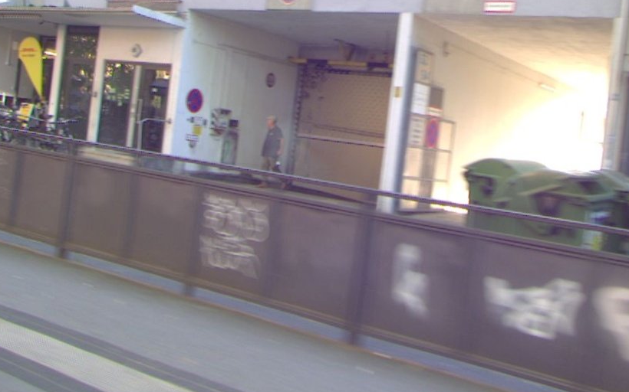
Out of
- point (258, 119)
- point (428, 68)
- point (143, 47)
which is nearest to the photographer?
point (428, 68)

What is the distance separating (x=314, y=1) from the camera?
16075mm

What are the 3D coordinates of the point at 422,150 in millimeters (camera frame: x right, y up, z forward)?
(2247, 910, 15496)

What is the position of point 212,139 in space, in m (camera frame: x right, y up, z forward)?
(-2.57, 1.41, 19.64)

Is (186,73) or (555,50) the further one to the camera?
(186,73)

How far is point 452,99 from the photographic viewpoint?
54.6 feet

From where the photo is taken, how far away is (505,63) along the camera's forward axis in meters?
18.9

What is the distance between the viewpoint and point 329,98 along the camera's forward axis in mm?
23489

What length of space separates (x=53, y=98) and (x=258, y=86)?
5610 mm

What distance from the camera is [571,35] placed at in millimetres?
14421

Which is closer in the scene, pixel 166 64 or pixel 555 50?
pixel 555 50

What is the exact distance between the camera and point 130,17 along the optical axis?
17.7 m

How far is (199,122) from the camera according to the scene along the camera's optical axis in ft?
62.9

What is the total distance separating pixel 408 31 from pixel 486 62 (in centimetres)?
388

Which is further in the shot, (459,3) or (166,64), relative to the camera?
(166,64)

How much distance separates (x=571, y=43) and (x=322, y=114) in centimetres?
948

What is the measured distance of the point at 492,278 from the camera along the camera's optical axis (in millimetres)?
4221

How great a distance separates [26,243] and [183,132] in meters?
12.0

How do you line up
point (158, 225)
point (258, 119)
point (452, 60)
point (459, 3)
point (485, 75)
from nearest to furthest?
point (158, 225), point (459, 3), point (452, 60), point (485, 75), point (258, 119)

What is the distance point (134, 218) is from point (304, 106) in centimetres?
1691

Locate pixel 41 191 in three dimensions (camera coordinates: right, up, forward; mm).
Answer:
(-2262, 45, 6537)

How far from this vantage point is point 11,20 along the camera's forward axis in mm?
21530

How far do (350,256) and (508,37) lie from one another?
12102 mm
